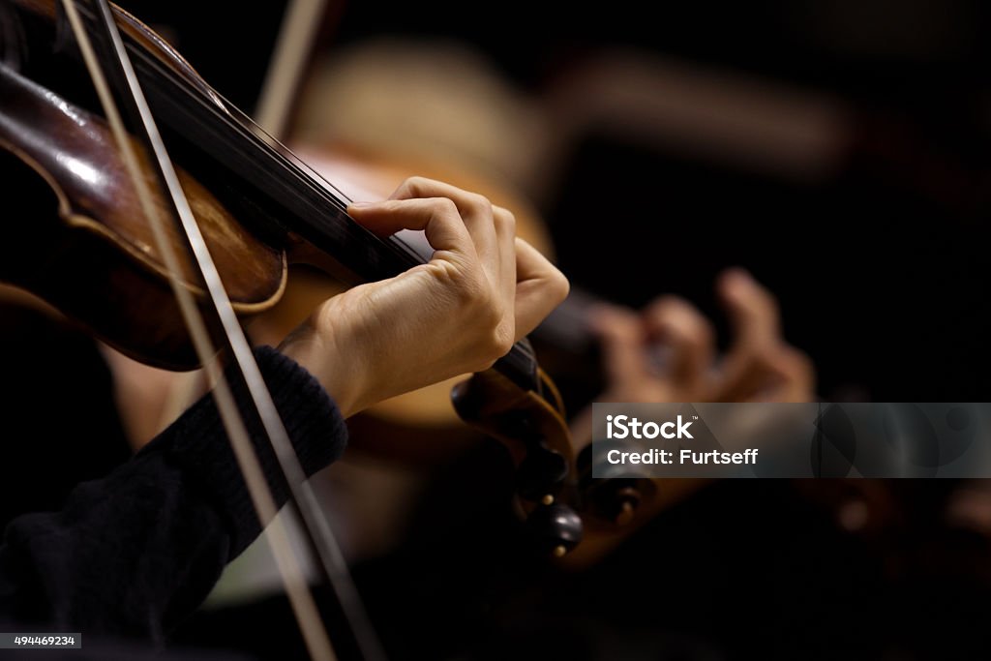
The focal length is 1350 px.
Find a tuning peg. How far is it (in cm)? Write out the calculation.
Pixel: (554, 528)
Opposite edges: (529, 514), (578, 542)
Size in pixels = √((578 - 529)² + (542 - 514)²) = 56 px
Physical size ≈ 2.3 cm
Depth = focal length · physical size / size in pixels = 1350 · 2.3 / 56 = 55.4 cm
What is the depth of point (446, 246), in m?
0.514
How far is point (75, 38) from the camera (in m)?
0.453
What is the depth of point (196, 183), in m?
0.480
